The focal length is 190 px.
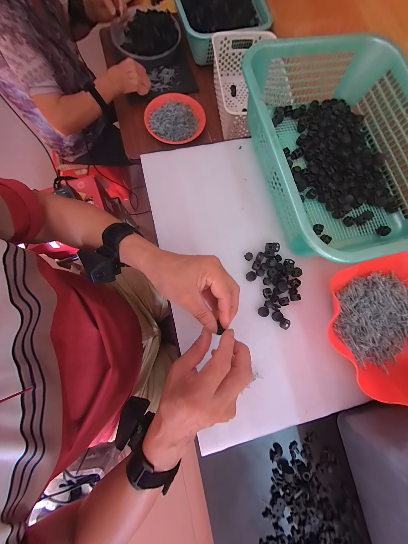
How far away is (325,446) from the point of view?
29.5cm

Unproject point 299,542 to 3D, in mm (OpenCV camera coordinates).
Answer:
(135, 382, 271)

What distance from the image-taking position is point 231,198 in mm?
366

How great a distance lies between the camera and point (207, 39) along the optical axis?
62.4 centimetres

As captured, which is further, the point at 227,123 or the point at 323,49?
the point at 227,123

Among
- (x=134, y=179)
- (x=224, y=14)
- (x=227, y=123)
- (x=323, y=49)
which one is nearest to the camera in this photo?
(x=323, y=49)

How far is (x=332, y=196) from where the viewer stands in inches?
14.22

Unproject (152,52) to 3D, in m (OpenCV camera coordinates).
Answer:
(-0.172, -0.741, 0.647)

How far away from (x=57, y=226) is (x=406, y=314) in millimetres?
580

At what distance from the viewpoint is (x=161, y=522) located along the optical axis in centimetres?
115.5

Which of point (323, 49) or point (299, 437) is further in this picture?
point (323, 49)

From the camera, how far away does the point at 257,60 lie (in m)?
0.33

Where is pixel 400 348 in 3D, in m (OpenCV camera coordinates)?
(0.318, 0.124, 0.312)

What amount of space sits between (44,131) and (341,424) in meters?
1.19

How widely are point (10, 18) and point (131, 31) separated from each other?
0.44 metres

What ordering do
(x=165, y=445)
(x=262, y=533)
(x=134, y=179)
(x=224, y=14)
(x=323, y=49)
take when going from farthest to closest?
(x=134, y=179)
(x=224, y=14)
(x=323, y=49)
(x=262, y=533)
(x=165, y=445)

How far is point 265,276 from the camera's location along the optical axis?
33.7 cm

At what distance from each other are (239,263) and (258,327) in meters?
0.11

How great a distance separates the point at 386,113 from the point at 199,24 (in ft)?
2.34

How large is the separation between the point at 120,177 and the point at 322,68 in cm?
101.6

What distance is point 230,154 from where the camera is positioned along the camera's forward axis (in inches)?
14.99

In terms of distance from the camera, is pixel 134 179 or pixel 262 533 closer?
pixel 262 533

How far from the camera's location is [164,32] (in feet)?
2.07
